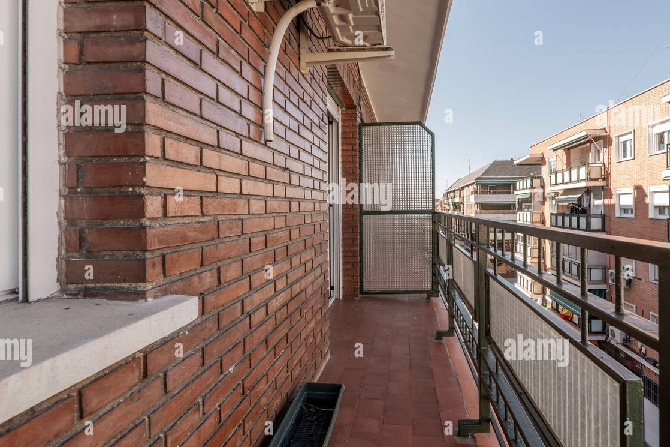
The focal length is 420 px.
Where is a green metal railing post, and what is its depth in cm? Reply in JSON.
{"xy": [481, 353], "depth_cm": 187.7}
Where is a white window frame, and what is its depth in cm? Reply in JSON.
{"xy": [336, 207], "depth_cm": 434.3}
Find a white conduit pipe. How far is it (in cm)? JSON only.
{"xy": [274, 63], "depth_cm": 162.3}
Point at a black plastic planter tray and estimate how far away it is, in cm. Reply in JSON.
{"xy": [307, 421], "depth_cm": 199.0}
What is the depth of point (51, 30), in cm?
103.6
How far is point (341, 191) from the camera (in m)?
4.343
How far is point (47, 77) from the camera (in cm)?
103.1
